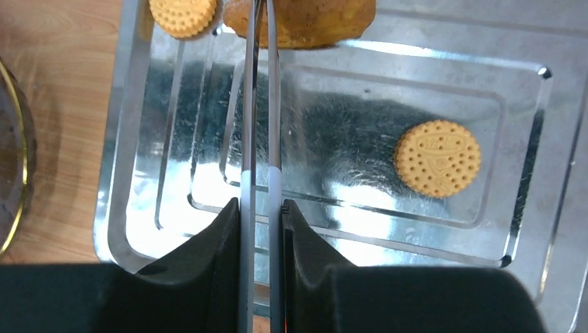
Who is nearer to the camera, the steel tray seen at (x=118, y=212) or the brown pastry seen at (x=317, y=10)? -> brown pastry
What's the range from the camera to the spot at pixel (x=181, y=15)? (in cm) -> 22.2
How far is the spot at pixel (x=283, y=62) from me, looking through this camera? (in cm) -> 22.8
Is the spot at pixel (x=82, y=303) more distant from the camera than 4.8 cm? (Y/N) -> N
